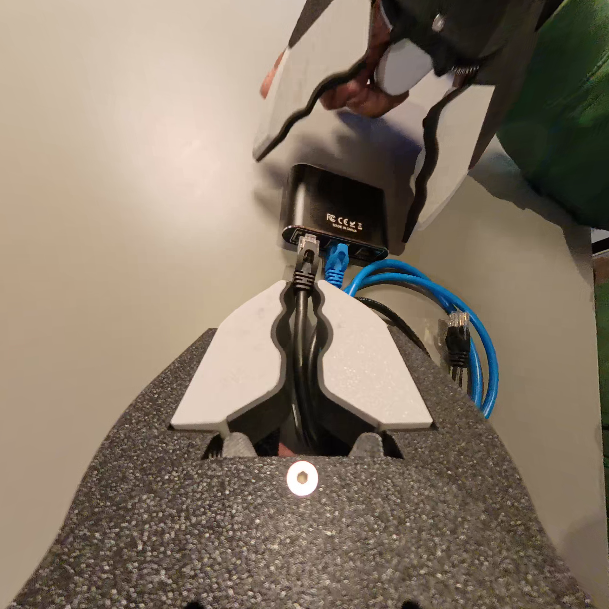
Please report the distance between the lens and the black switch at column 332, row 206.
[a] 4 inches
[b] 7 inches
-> b
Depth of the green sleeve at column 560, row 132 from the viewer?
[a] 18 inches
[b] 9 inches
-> b
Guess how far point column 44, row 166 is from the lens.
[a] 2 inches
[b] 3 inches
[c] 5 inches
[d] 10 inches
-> c
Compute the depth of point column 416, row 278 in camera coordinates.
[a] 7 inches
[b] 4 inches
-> a
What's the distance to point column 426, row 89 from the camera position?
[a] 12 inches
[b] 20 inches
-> a
